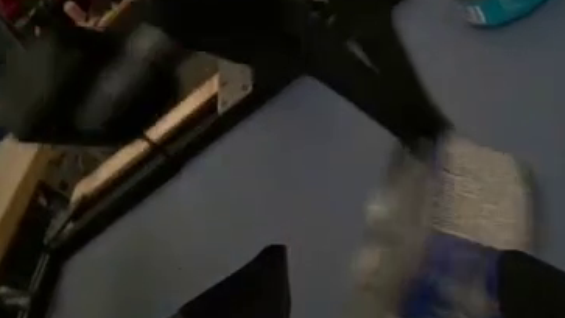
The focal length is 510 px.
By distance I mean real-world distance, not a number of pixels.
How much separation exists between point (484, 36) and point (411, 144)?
301 mm

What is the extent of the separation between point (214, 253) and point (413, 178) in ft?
1.123

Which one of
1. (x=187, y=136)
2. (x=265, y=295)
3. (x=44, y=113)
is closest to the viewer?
(x=265, y=295)

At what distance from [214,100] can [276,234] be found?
29.1cm

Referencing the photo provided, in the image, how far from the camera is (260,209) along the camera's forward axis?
446 millimetres

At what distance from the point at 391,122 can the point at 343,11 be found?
0.033 meters

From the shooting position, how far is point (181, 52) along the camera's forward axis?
177mm

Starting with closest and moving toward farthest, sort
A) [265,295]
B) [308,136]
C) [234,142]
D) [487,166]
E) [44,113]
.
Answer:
[265,295]
[487,166]
[44,113]
[308,136]
[234,142]

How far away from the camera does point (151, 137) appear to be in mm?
704

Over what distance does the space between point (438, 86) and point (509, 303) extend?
32.2 cm

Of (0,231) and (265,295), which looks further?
(0,231)

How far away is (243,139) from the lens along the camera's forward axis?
0.563m

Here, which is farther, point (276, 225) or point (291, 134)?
point (291, 134)

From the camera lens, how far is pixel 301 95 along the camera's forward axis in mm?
542

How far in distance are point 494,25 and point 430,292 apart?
338 millimetres

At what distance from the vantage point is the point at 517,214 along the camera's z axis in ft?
0.396

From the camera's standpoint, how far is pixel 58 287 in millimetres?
625

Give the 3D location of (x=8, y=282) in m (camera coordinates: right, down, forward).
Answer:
(-0.309, 0.143, 0.618)

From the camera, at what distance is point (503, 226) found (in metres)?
0.118

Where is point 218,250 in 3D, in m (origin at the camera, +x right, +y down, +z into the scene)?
(-0.054, 0.080, 0.450)

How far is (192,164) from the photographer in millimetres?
607

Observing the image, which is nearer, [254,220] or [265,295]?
[265,295]

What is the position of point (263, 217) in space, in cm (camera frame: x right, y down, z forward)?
(-1.5, 5.0, 43.7)
